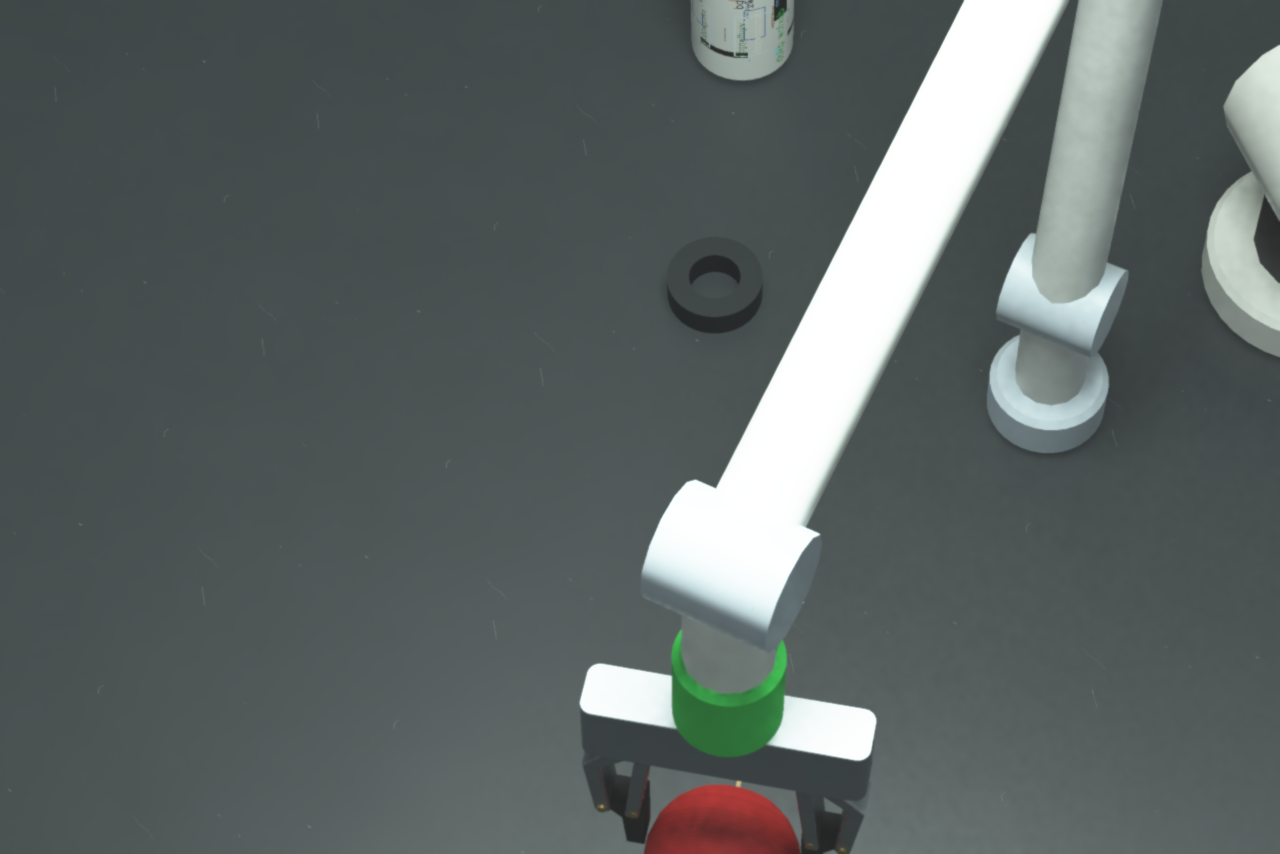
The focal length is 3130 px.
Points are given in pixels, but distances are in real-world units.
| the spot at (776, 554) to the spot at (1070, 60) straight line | 0.45 m. |
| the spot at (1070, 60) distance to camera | 1.63 m. |
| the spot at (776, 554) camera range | 1.29 m. |
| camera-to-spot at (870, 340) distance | 1.32 m. |
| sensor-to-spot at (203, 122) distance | 2.03 m. |
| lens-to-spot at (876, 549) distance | 1.85 m. |
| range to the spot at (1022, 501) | 1.87 m. |
